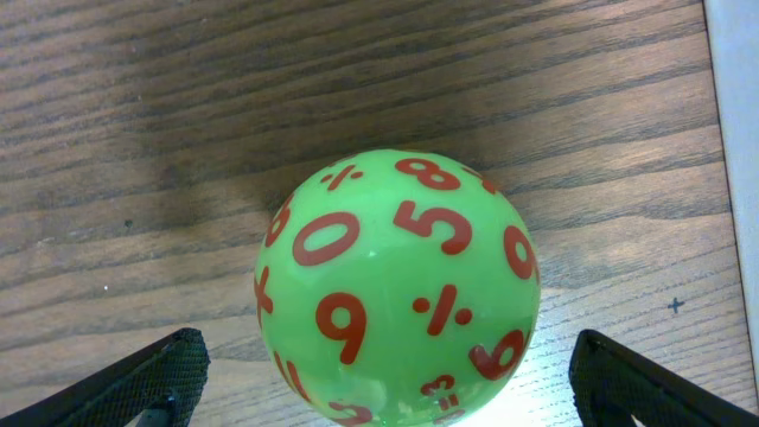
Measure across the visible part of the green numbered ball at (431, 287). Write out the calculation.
True size ~ 5.7 cm
Endpoints: (255, 287), (539, 287)
Size in the image = 539 - 255 = 284 px
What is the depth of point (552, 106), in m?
0.121
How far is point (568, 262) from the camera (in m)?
0.131
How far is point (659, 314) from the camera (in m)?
0.136
